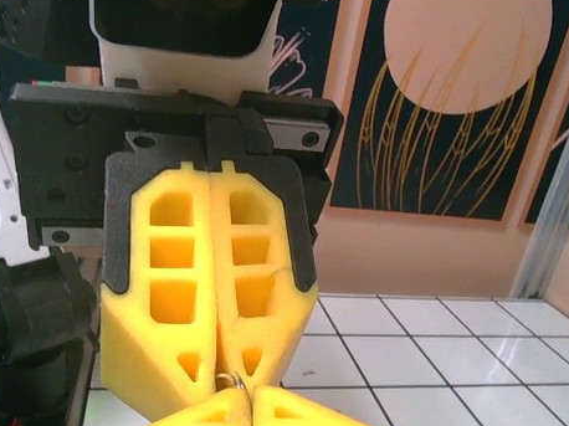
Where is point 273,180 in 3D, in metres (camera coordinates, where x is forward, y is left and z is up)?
(0.132, 0.003, 0.009)

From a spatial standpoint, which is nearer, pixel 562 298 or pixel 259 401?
pixel 259 401

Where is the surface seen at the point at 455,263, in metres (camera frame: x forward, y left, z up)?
(0.863, -0.290, -0.088)

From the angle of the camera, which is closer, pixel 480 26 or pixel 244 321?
pixel 244 321

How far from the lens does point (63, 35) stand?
221mm

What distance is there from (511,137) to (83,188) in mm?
788

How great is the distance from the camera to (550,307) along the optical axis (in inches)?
32.50

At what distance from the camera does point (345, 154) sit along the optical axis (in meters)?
0.751

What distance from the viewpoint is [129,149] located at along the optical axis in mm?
132

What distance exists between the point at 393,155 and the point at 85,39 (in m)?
0.601

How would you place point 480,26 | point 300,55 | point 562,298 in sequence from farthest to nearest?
point 562,298, point 480,26, point 300,55

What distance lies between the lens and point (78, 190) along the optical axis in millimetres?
146

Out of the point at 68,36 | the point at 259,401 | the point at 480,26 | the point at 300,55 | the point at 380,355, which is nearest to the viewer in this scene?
the point at 259,401

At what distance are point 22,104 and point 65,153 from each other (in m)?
0.018

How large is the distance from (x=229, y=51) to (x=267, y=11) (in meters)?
0.018

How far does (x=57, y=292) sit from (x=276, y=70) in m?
0.436

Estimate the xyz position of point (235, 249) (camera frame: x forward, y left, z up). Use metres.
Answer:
(0.120, 0.012, -0.009)

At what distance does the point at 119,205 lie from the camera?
11.3cm

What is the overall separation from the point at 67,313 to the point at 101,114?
0.953ft

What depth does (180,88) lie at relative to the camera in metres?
0.154

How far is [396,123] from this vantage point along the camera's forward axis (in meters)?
0.755

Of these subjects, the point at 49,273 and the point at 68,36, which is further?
the point at 49,273

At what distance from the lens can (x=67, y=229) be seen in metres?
0.158
